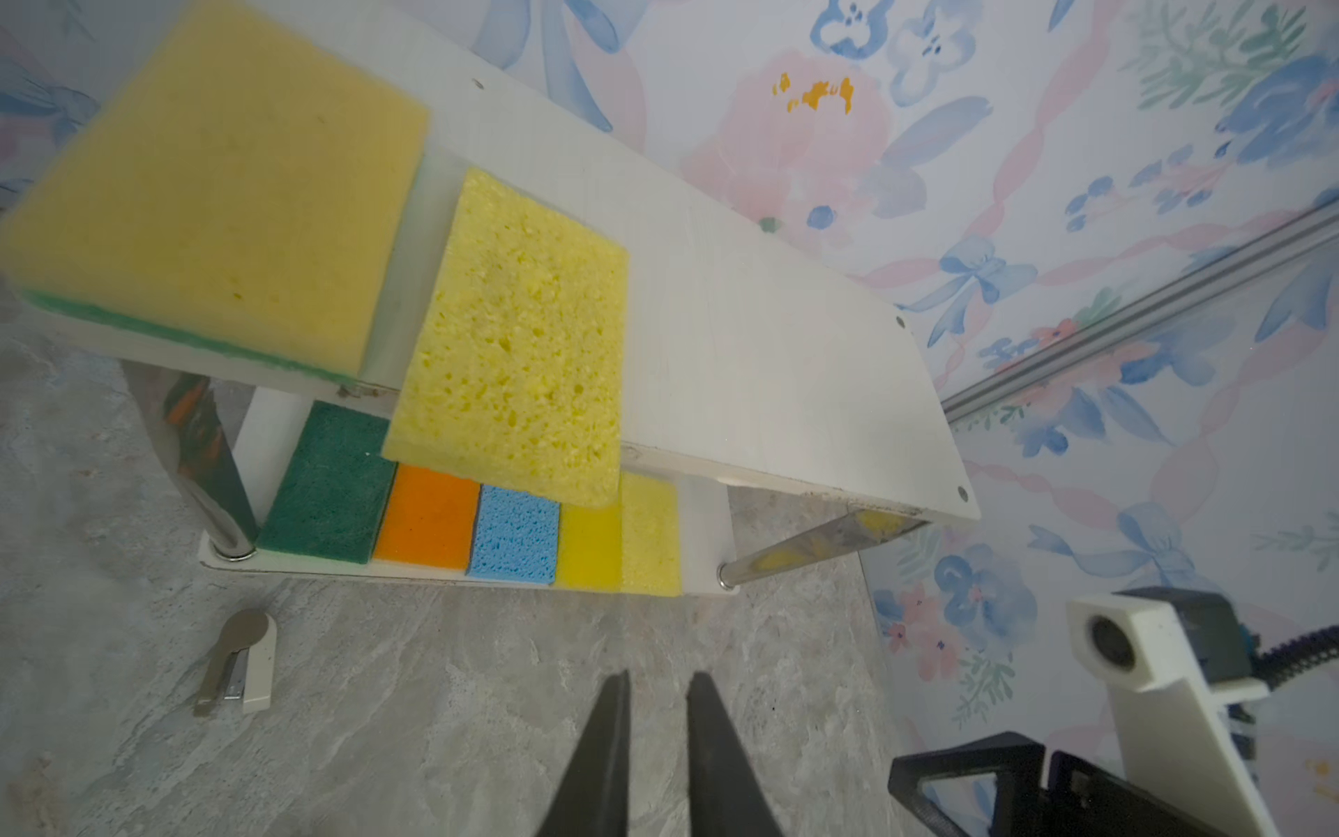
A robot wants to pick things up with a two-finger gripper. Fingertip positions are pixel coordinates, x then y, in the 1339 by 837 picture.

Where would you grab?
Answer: [[233, 734], [257, 598]]

